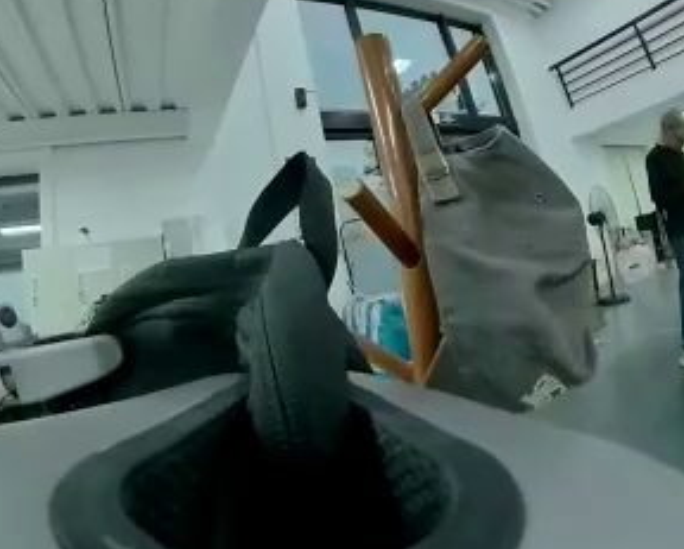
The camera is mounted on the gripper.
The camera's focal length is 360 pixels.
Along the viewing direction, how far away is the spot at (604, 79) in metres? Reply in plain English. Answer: 4.51 meters, roughly.
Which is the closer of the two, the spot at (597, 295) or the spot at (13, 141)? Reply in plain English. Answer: The spot at (13, 141) is the nearer one.
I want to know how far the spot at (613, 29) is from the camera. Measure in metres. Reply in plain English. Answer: It's about 3.99 meters away.
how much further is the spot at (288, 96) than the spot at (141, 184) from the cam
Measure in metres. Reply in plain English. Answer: Roughly 0.58 meters.
